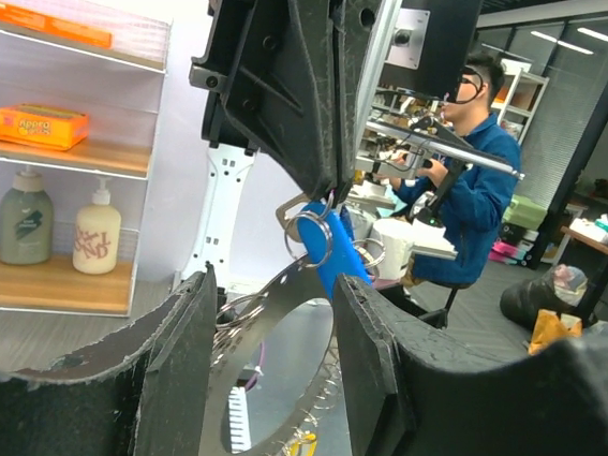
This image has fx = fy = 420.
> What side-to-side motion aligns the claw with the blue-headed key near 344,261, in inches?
right 1.0 in
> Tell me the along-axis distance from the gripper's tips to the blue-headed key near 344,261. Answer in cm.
1.5 cm
